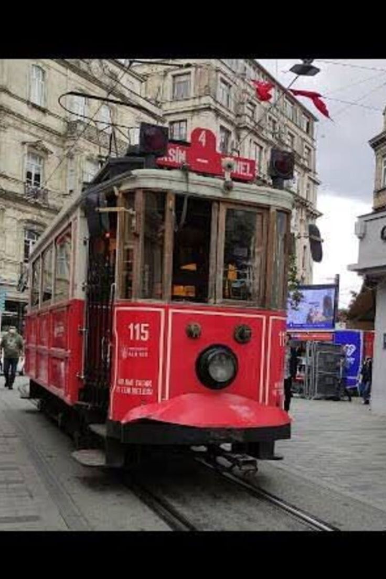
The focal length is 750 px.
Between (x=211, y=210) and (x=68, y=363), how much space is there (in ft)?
8.78

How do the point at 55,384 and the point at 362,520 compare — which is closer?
the point at 362,520

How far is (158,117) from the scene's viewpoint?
30354mm

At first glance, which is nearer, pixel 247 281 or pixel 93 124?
pixel 247 281

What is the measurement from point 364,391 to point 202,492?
16.6 meters

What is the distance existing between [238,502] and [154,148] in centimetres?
351

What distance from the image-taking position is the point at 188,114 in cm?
4517

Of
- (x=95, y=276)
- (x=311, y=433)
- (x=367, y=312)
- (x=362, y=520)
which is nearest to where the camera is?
(x=362, y=520)

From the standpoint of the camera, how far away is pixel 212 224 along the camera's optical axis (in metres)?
7.57

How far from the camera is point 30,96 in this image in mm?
38304

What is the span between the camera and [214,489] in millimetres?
7680

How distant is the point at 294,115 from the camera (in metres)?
43.7

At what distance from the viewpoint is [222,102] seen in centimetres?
4551

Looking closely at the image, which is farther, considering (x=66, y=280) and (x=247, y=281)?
(x=66, y=280)

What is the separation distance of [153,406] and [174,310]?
3.07 ft

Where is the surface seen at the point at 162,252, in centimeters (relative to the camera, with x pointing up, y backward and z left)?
(37, -733, 30)

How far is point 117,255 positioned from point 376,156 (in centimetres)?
2451

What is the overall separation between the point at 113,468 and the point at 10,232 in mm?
30740

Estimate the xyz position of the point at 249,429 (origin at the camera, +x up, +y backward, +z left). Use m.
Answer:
(-1.33, -7.12, -0.54)

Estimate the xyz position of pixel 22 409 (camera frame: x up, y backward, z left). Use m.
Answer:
(-2.39, -14.93, 3.38)

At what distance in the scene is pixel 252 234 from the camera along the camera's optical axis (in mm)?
7747

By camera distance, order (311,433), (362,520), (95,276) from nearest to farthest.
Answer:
(362,520), (95,276), (311,433)

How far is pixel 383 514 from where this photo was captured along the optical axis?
690 cm
